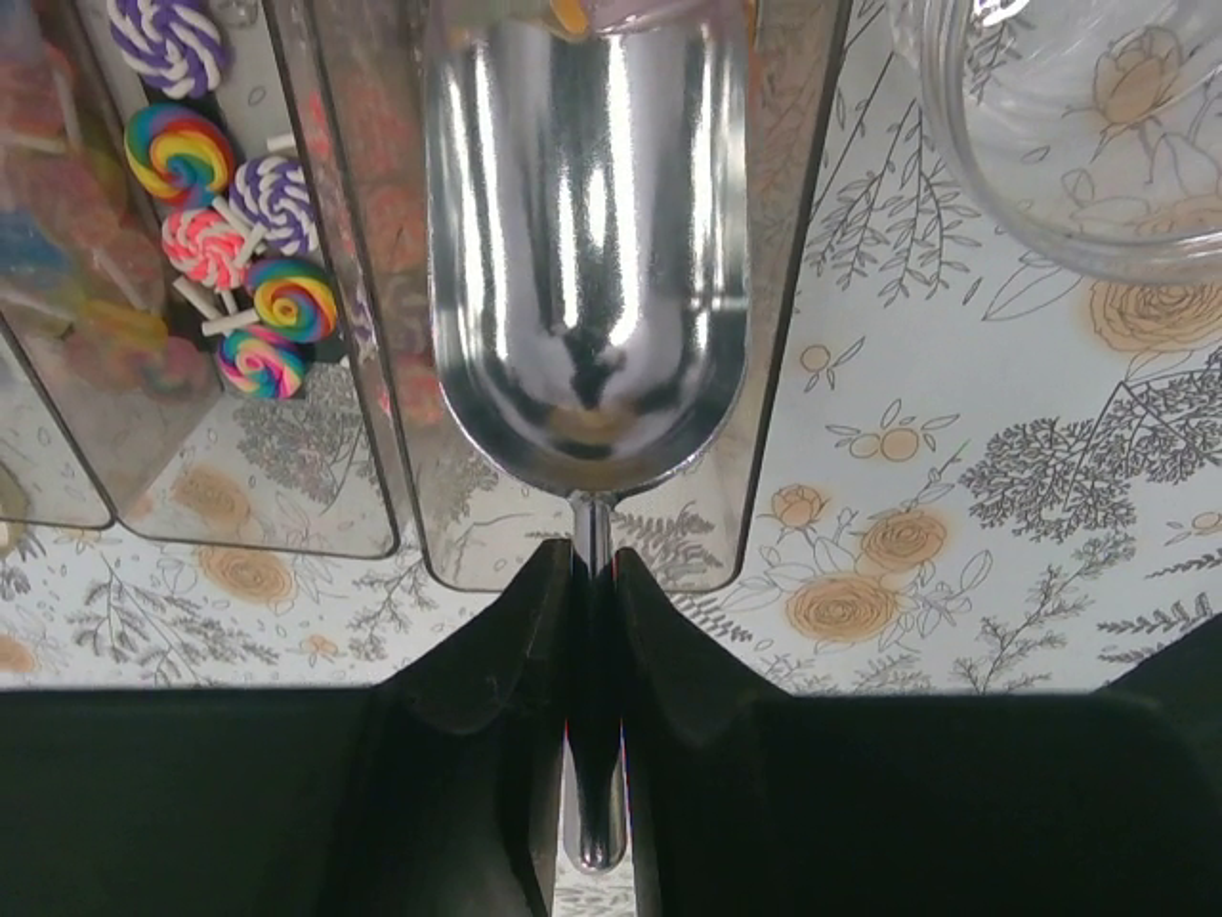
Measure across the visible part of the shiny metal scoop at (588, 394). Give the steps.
Physical size ~ 9.2 cm
Opposite edges: (584, 42), (591, 640)
Apparent size = sqrt((591 - 584)**2 + (640 - 42)**2) = 598 px
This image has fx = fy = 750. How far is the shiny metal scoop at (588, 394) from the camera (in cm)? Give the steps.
Depth = focal length * physical size / apparent size = 750 * 9.2 / 598 = 11.5 cm
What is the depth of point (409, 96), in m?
0.174
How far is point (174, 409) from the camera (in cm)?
24.6
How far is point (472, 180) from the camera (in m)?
0.125
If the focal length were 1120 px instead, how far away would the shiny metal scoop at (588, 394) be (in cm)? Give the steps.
Depth = focal length * physical size / apparent size = 1120 * 9.2 / 598 = 17.2 cm
